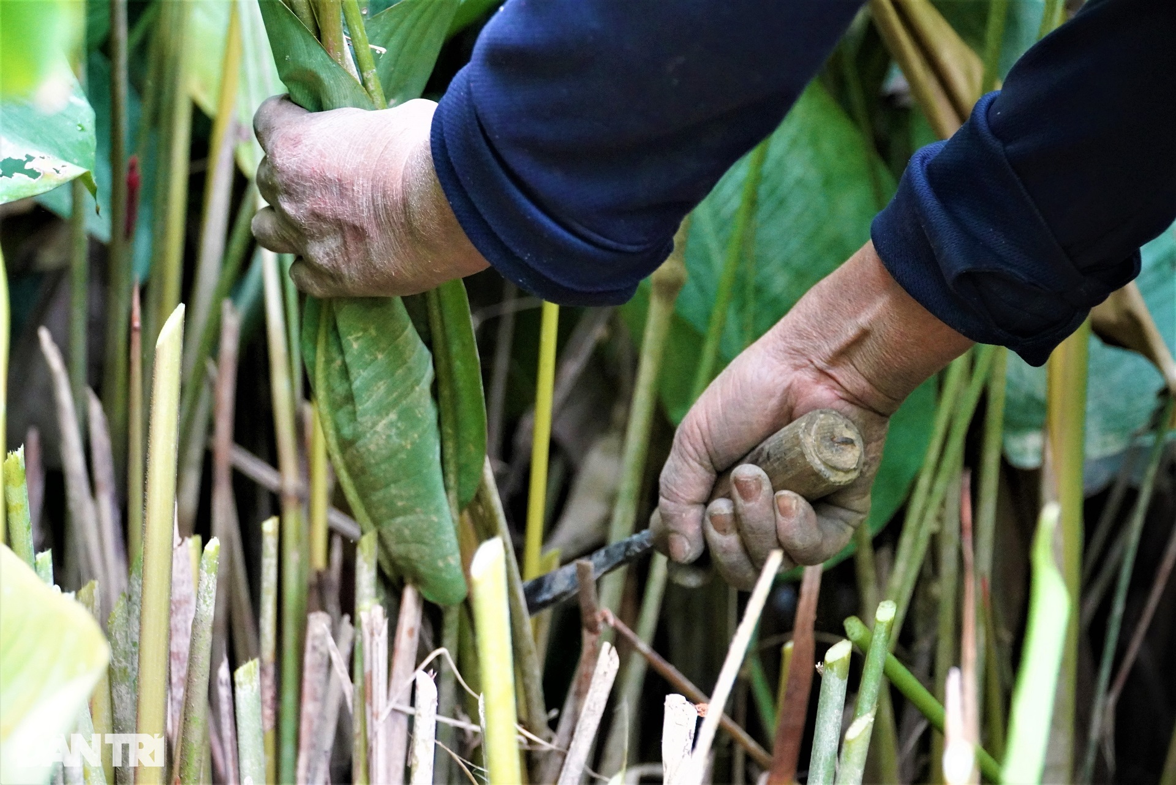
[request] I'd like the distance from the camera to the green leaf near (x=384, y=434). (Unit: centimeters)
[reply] It's about 85.6 cm away.
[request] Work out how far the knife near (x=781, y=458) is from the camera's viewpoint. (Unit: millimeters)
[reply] 844 mm, roughly.
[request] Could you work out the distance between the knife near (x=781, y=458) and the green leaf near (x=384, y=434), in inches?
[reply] Best guess: 9.1 in.
